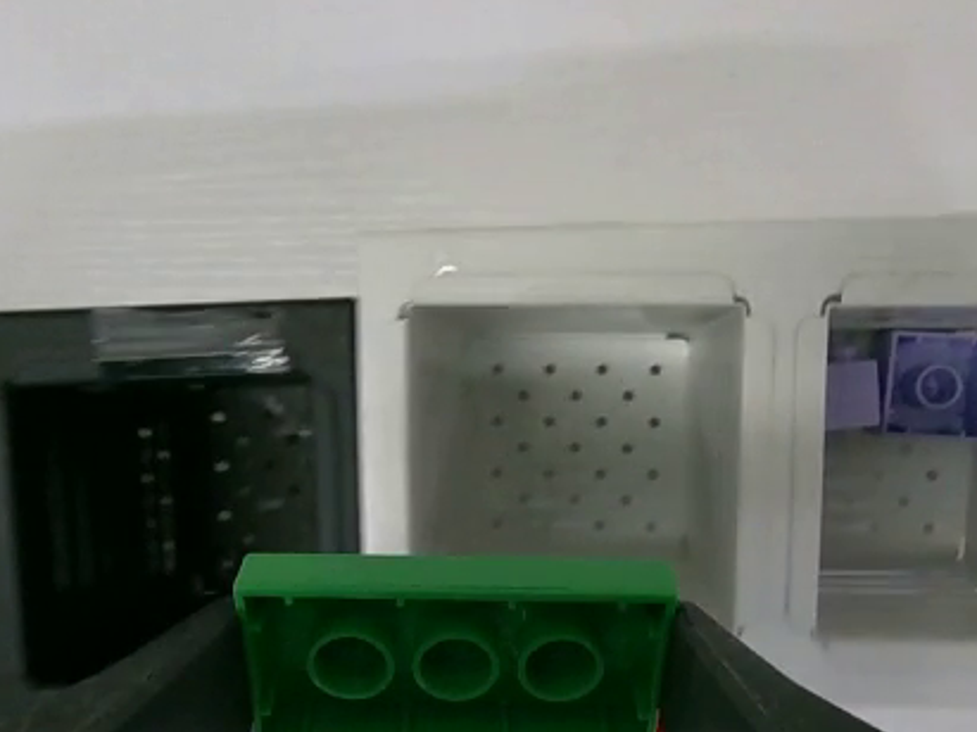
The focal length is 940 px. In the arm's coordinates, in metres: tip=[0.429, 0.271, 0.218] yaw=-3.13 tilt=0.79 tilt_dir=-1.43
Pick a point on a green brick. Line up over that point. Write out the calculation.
Green brick: at (379, 652)
Going straight down, the gripper lands at: (455, 621)
Gap right in the image ≈ -0.010 m
Gap up in the image ≈ -0.003 m
Image right, in the arm's axes = (cos(yaw), sin(yaw)) = (cos(-3.13), sin(-3.13)) = (-1.000, -0.012)
Image up, in the arm's axes = (-sin(yaw), cos(yaw)) = (0.012, -1.000)
Move = gap right · image right + gap up · image up = -0.010 · (-1.000, -0.012) + (-0.003) · (0.012, -1.000) = (0.010, 0.003) m
Goal = tip + move = (0.429, 0.271) + (0.010, 0.003) = (0.439, 0.274) m
Length of the move = √(0.010² + 0.003²) = 0.010 m
Already lined up (within 0.02 m)? 0.010 < 0.02, so yes
